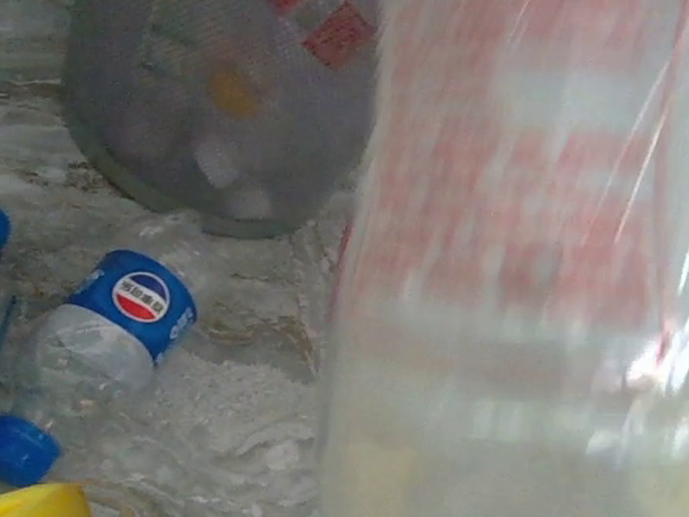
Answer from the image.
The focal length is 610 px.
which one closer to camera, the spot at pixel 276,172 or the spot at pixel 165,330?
the spot at pixel 165,330

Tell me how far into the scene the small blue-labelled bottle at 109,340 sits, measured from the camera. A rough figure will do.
28cm

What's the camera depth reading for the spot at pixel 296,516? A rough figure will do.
33cm

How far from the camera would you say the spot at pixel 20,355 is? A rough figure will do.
27cm

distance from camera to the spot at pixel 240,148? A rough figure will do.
37cm

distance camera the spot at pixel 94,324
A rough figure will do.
28cm

